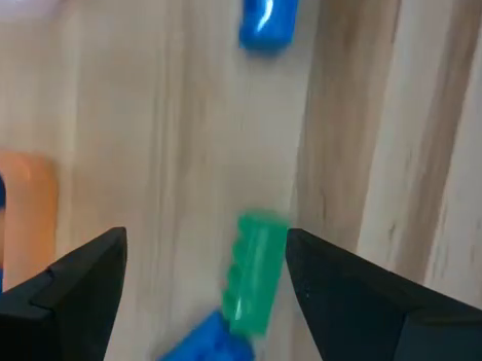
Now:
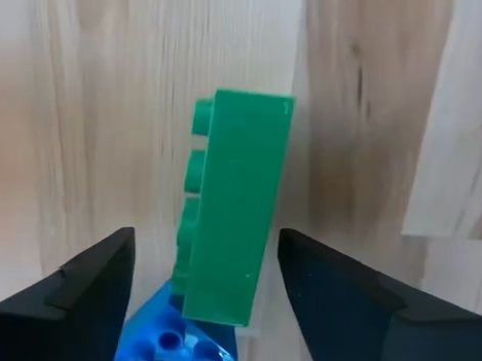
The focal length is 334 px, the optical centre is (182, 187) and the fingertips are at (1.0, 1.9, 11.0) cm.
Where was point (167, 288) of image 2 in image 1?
[218, 313]
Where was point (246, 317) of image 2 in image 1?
[268, 329]
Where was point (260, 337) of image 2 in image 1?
[268, 349]
